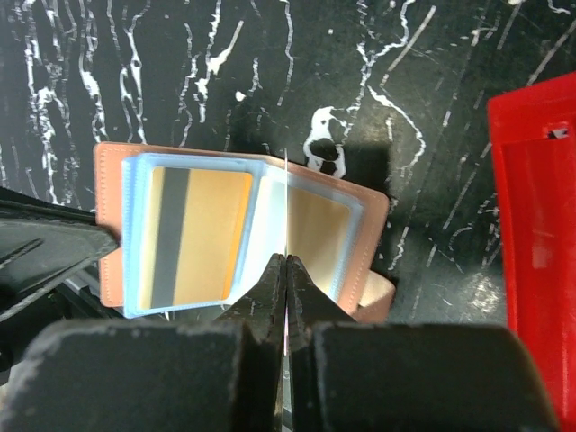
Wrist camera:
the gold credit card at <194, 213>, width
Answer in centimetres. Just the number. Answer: 5.1
